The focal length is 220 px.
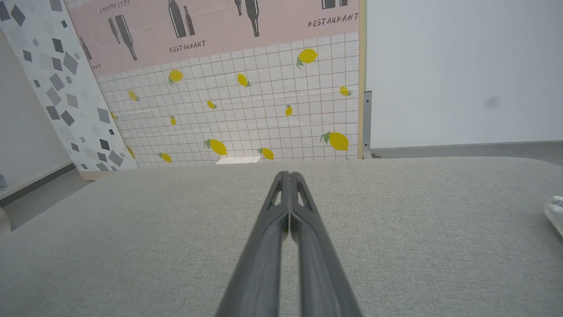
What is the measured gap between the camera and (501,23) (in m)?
0.77

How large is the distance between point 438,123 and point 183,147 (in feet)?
4.15

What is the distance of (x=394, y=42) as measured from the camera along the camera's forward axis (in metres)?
0.88

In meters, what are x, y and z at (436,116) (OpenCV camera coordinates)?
(0.706, -0.189, 0.972)

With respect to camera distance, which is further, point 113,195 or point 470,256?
point 113,195

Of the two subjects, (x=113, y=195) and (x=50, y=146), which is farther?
(x=50, y=146)

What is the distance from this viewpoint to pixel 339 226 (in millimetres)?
276

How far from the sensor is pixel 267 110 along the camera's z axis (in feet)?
3.15

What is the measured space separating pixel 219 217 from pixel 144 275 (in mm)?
113

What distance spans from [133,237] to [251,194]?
18.5 centimetres

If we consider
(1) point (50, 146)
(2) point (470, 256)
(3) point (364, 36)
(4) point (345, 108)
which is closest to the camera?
(2) point (470, 256)

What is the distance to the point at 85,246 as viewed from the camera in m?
0.31

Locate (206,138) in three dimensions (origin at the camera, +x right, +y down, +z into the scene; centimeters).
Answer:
(-38.2, -9.7, 110.0)

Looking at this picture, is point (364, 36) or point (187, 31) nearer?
point (364, 36)

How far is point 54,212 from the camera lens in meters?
0.44

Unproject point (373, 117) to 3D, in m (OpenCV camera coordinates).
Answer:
(0.441, -0.191, 1.038)

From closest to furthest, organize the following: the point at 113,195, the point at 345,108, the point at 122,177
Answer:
the point at 113,195 < the point at 122,177 < the point at 345,108

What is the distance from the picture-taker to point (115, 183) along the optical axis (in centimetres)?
52.1

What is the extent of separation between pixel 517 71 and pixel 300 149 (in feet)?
3.08

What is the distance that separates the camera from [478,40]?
2.668 feet

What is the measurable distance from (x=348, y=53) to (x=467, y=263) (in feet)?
2.51

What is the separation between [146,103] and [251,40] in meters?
0.63

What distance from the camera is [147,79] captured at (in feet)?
3.34
